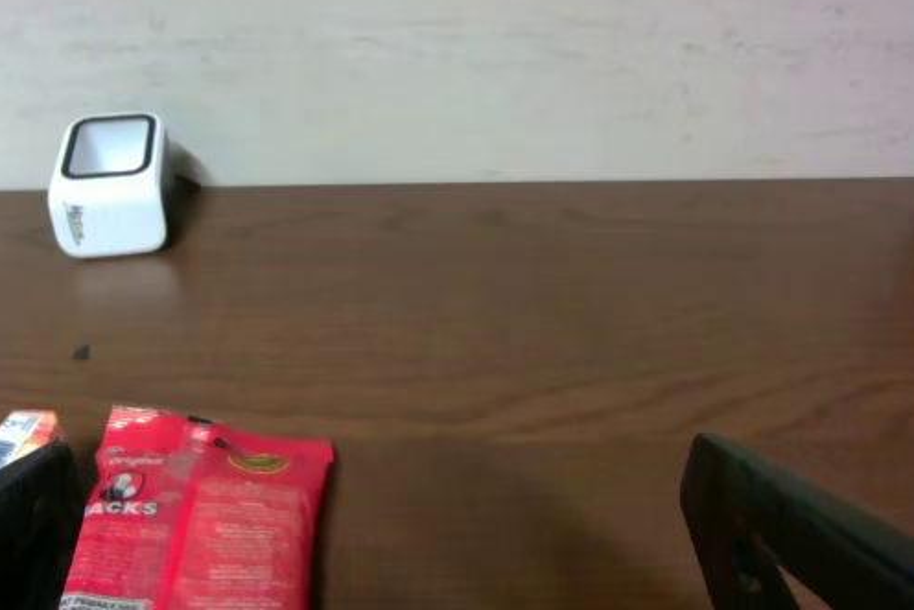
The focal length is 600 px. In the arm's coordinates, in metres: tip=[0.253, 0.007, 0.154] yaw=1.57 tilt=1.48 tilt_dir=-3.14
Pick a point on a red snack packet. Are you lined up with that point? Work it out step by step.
Red snack packet: pixel (199, 520)
Where the gripper would land, going straight down: below the image
Offset right in the image ≈ -0.075 m
Offset up in the image ≈ 0.092 m
Image right, in the arm's axes = (cos(yaw), sin(yaw)) = (cos(1.57), sin(1.57)) = (0.001, 1.000)
Image up, in the arm's axes = (-sin(yaw), cos(yaw)) = (-1.000, 0.001)
Move = offset right × image right + offset up × image up = -0.075 × (0.001, 1.000) + 0.092 × (-1.000, 0.001) = (-0.092, -0.075) m
Goal = tip + move = (0.253, 0.007) + (-0.092, -0.075) = (0.161, -0.068) m
Distance to move = √((-0.092)² + (-0.075)²) = 0.119 m
Lined up (within 0.02 m)? 0.119 ≥ 0.02, so no
